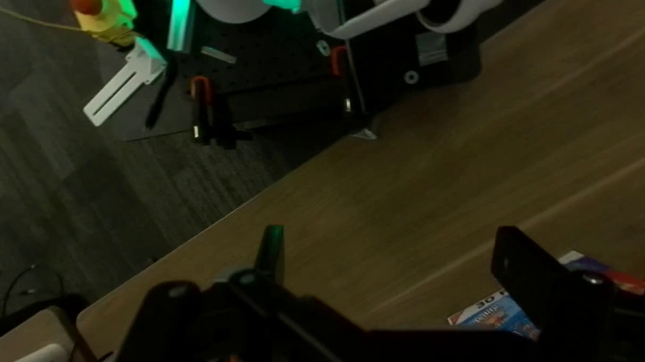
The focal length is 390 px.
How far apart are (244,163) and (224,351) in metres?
1.374

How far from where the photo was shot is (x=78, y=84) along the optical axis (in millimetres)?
1546

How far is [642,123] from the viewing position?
0.623 meters

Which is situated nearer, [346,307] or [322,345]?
[322,345]

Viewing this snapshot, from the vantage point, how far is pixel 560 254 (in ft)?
2.165

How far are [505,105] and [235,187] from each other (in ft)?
3.417

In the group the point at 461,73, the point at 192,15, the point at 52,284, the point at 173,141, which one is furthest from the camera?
the point at 52,284

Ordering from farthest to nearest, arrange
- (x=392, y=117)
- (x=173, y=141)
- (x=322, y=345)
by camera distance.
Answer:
(x=173, y=141), (x=392, y=117), (x=322, y=345)

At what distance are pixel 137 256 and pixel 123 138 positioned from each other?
1056 millimetres

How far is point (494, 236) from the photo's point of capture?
0.675m

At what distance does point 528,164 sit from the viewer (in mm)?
656

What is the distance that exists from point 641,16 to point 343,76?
1.550ft

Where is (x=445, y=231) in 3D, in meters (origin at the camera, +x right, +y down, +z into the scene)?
(0.214, 0.088, 0.687)

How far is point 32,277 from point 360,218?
1674mm

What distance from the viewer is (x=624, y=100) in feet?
2.047

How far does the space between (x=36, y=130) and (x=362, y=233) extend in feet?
5.120

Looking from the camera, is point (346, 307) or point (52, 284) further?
point (52, 284)

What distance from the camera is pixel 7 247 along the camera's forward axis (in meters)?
1.684

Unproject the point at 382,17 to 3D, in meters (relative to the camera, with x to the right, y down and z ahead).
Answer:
(0.066, -0.180, 0.433)

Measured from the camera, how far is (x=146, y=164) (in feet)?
5.021

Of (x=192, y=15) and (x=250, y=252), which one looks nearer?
(x=192, y=15)

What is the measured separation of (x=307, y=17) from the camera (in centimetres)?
58.1

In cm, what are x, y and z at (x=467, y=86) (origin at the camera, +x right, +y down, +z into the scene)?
(24.2, -15.8, 66.0)
